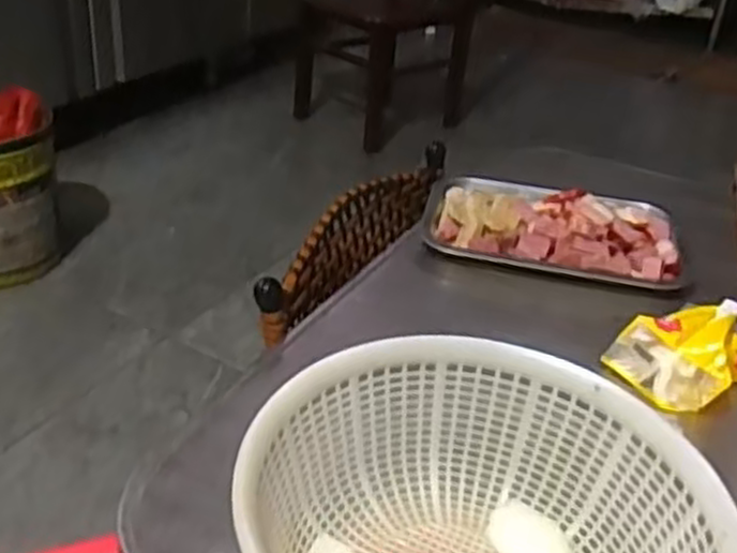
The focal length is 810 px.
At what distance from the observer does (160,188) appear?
6.944 feet

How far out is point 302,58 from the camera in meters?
2.514

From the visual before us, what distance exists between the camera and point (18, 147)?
152.3 cm

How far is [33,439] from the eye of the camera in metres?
1.277

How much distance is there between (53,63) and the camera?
209.0 centimetres

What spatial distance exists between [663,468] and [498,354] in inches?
4.39

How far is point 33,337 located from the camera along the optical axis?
1.521 metres

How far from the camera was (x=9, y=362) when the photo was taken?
143.7cm

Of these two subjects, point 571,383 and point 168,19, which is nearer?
point 571,383

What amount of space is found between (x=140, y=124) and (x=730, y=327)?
211.8 cm

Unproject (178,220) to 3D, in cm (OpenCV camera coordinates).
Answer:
(-47.6, -14.0, 198.1)

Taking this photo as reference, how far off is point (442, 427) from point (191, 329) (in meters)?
1.155

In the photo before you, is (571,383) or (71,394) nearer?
(571,383)

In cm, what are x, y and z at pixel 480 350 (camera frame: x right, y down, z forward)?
(6.9, 4.6, 51.0)

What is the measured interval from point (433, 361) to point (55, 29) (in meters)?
1.904

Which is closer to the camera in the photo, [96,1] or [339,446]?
[339,446]

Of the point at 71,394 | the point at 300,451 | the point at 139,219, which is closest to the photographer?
the point at 300,451

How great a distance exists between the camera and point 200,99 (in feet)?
8.516

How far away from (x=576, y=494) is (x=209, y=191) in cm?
174.9

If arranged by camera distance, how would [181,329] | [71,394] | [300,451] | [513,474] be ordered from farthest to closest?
[181,329], [71,394], [513,474], [300,451]

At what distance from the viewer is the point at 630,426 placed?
0.475 meters

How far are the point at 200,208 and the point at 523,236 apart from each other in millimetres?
1382

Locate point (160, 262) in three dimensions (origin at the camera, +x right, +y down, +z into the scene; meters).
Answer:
(-0.476, -0.033, 1.807)
